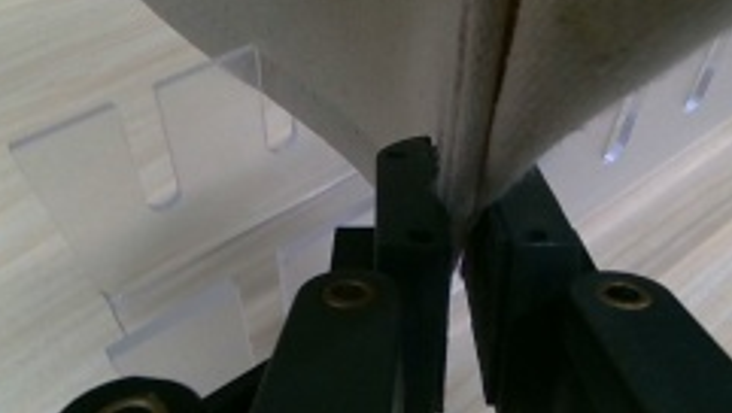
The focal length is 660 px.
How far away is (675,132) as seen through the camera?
0.719ft

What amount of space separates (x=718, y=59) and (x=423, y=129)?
12.6cm

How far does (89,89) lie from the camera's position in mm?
272

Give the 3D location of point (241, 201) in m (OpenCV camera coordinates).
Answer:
(-0.039, -0.002, 0.212)

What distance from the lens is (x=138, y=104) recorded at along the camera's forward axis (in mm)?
265

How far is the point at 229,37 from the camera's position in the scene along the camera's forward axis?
7.28 inches

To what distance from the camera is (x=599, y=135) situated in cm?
18.7

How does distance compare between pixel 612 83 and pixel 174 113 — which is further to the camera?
pixel 174 113

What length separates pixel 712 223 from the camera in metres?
0.215

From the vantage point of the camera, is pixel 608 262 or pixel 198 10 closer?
pixel 198 10

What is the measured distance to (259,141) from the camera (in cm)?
19.8

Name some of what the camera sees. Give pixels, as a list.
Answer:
- rack [159, 135]

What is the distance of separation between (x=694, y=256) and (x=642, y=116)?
51mm

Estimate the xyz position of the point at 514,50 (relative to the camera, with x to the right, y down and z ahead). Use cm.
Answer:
(1.8, -1.9, 7.8)

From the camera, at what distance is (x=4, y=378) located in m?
0.195

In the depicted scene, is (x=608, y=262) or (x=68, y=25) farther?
(x=68, y=25)

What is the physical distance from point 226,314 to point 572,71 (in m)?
0.096

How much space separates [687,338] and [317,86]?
0.407 ft
